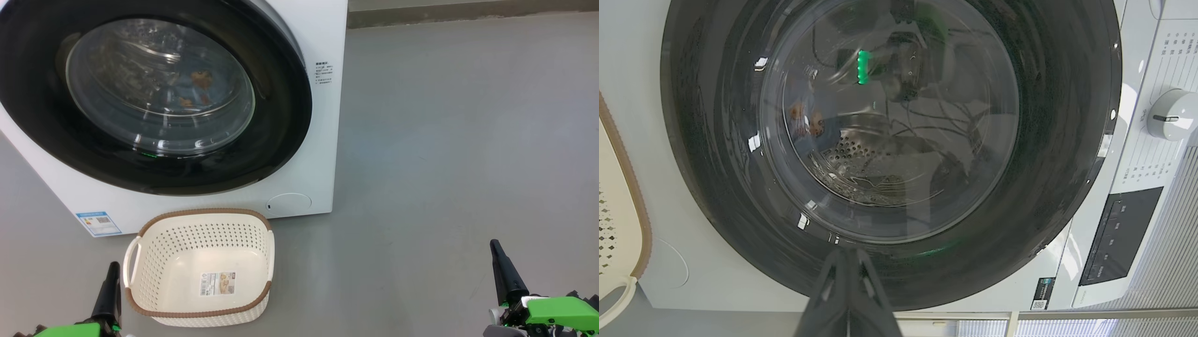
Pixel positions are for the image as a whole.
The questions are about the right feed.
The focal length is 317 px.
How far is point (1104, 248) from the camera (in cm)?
39.1
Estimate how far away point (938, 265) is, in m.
0.381
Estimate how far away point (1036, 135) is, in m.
0.312
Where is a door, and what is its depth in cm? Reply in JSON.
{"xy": [714, 138], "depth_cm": 32.8}
